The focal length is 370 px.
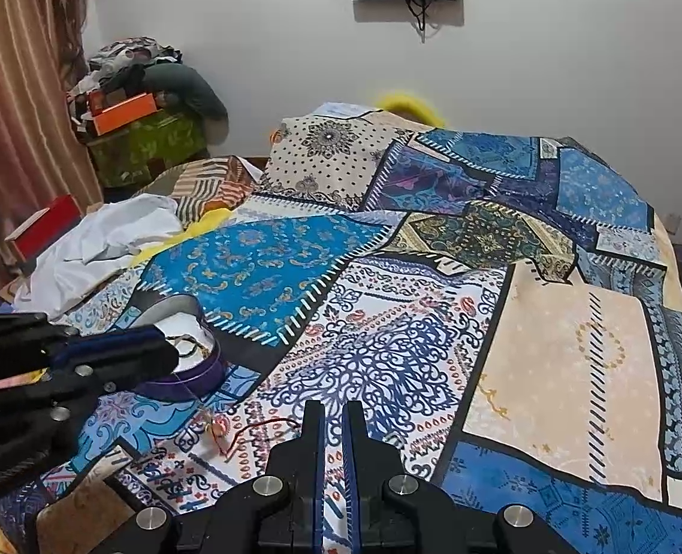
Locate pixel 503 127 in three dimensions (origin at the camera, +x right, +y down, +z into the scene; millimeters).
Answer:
(640, -607, 1289)

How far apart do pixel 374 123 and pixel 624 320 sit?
0.600m

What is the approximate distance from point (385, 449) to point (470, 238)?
402 mm

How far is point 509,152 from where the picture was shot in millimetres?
720

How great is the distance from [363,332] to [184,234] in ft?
1.504

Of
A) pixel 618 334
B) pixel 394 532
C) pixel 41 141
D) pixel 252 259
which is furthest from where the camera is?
pixel 41 141

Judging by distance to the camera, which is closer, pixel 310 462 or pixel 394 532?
pixel 394 532

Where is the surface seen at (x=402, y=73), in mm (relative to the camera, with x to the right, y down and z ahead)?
(248, -816, 1307)

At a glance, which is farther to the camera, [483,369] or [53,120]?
[53,120]

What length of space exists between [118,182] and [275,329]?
5.538ft

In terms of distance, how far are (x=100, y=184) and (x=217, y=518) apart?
2042mm

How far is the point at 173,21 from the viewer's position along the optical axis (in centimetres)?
139.5

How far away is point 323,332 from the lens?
32.7 centimetres

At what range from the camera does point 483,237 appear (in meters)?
0.455

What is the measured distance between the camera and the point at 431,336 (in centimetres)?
25.2

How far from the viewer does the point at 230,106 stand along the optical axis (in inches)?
64.74

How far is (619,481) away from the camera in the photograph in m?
0.159

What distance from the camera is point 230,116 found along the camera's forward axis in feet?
5.513

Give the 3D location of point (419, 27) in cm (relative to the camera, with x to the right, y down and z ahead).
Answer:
(30.2, -96.1, 115.6)

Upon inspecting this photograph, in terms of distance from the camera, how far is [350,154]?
25.89 inches

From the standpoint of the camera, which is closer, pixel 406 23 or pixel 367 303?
pixel 367 303

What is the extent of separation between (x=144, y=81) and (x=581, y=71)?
1.751 metres

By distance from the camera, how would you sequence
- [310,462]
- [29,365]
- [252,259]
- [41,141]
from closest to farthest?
[310,462], [29,365], [252,259], [41,141]
